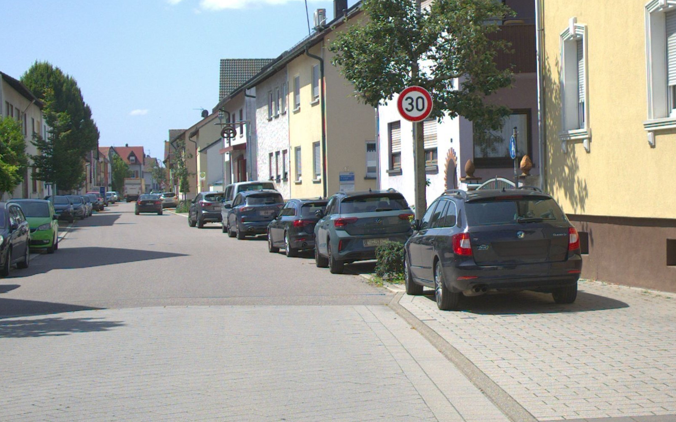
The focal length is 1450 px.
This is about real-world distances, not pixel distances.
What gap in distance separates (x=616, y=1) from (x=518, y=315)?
5.98 m

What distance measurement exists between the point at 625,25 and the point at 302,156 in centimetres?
3800

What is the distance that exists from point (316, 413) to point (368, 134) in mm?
39018

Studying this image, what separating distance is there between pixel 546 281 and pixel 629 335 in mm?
2563

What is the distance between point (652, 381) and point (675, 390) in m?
0.41

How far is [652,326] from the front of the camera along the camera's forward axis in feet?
50.8

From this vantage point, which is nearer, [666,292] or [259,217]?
[666,292]

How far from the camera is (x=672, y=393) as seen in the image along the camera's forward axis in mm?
10656

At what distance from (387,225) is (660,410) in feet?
57.0

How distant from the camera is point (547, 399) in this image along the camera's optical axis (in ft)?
35.0

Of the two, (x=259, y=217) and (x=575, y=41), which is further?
(x=259, y=217)

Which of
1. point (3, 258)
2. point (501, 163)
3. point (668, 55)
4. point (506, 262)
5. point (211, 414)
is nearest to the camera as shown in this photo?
point (211, 414)

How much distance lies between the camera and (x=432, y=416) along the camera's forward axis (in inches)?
397

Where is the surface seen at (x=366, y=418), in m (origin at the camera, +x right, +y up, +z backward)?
(0.20, -1.42, -10.00)

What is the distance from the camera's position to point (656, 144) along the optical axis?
65.1 ft

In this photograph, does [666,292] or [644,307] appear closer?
[644,307]

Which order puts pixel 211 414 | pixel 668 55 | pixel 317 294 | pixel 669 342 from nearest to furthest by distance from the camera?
1. pixel 211 414
2. pixel 669 342
3. pixel 668 55
4. pixel 317 294

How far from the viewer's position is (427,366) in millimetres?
13028

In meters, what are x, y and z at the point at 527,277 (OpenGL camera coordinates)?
(2.26, -0.78, -17.24)

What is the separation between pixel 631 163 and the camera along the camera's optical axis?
20801 mm

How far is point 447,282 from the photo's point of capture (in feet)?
61.0

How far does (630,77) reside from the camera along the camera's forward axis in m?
20.7

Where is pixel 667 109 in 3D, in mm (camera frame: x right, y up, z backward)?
(4429, 1350, -19391)
